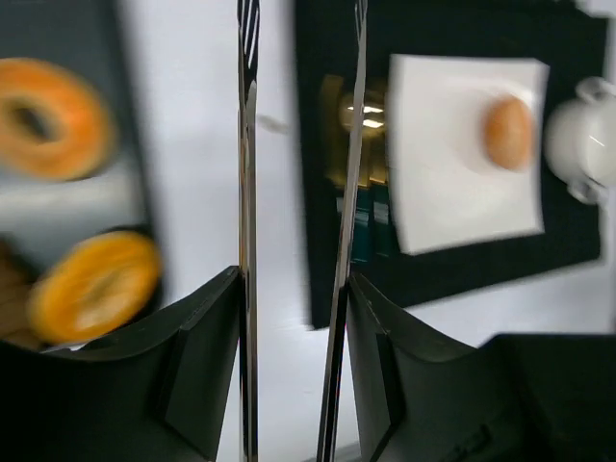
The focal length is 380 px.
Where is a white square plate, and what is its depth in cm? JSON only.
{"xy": [454, 199], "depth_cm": 44.3}
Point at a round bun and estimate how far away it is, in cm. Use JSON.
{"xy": [507, 135], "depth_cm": 43.3}
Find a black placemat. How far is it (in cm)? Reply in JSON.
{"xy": [565, 38], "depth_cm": 47.9}
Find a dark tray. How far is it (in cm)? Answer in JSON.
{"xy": [45, 217], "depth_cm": 31.3}
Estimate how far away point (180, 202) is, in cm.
35.1
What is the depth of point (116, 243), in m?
0.28
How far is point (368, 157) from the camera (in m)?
0.40
